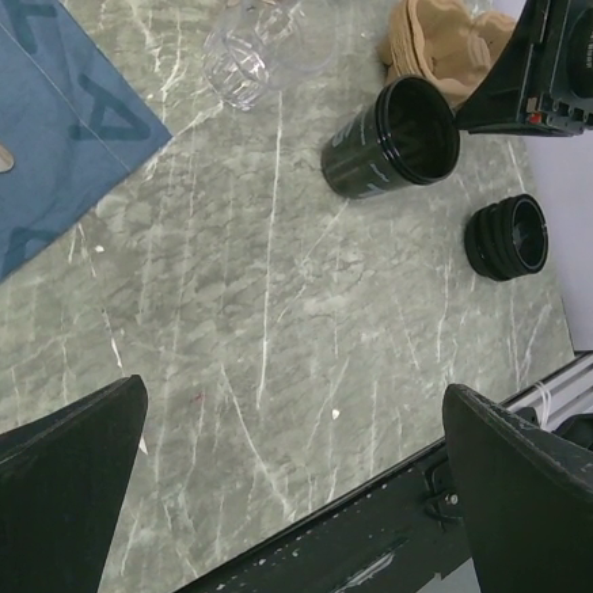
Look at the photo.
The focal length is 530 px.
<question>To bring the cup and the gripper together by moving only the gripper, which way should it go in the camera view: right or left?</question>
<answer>Right.</answer>
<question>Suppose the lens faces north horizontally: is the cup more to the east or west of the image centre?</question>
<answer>East.</answer>
